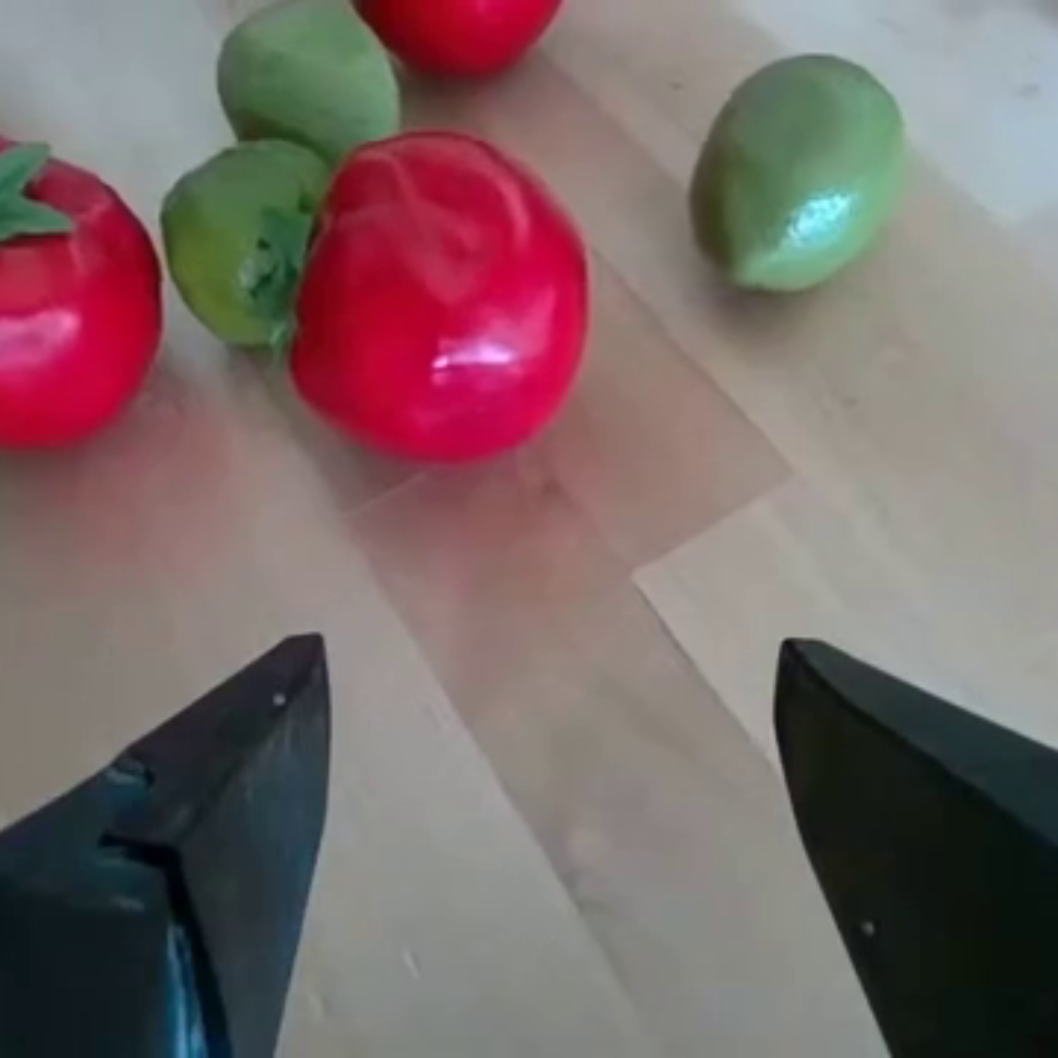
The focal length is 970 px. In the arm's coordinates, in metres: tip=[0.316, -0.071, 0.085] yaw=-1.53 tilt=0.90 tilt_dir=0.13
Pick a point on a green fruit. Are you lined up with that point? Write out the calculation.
Green fruit: pixel (797, 186)
Going straight down, the gripper lands at: (579, 860)
Error right in the picture ≈ 0.058 m
Error up in the picture ≈ 0.140 m
Picture right, in the arm's axes = (cos(yaw), sin(yaw)) = (cos(-1.53), sin(-1.53)) = (0.041, -0.999)
Picture up, in the arm's axes = (-sin(yaw), cos(yaw)) = (0.999, 0.041)
Move = error right × picture right + error up × picture up = 0.058 × (0.041, -0.999) + 0.140 × (0.999, 0.041) = (0.142, -0.052) m
Target = tip + move = (0.316, -0.071) + (0.142, -0.052) = (0.458, -0.123) m
Length of the move = √(0.142² + (-0.052)²) = 0.151 m
Lined up (within 0.02 m)? 0.151 ≥ 0.02, so no
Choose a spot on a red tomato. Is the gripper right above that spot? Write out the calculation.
Red tomato: pixel (436, 348)
Going straight down, the gripper lands at: (579, 860)
Error right in the picture ≈ -0.023 m
Error up in the picture ≈ 0.086 m
Picture right, in the arm's axes = (cos(yaw), sin(yaw)) = (cos(-1.53), sin(-1.53)) = (0.041, -0.999)
Picture up, in the arm's axes = (-sin(yaw), cos(yaw)) = (0.999, 0.041)
Move = error right × picture right + error up × picture up = -0.023 × (0.041, -0.999) + 0.086 × (0.999, 0.041) = (0.085, 0.027) m
Target = tip + move = (0.316, -0.071) + (0.085, 0.027) = (0.401, -0.044) m
Length of the move = √(0.085² + 0.027²) = 0.089 m
Lined up (within 0.02 m)? 0.089 ≥ 0.02, so no
